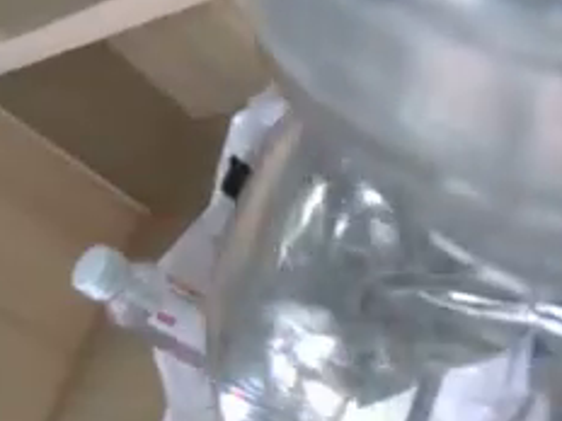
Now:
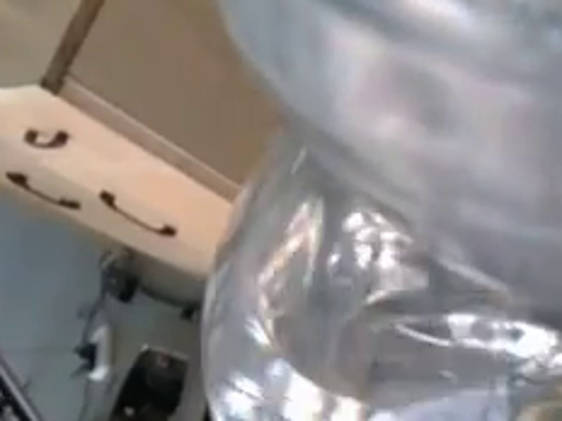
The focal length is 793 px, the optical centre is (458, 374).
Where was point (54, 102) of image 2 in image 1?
out of view
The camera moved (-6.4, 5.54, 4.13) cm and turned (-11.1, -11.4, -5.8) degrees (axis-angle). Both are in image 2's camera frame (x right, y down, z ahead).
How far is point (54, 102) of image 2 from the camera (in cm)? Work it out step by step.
Same point in image 1: out of view, so can't triangulate
Depth ~ 68.0 cm
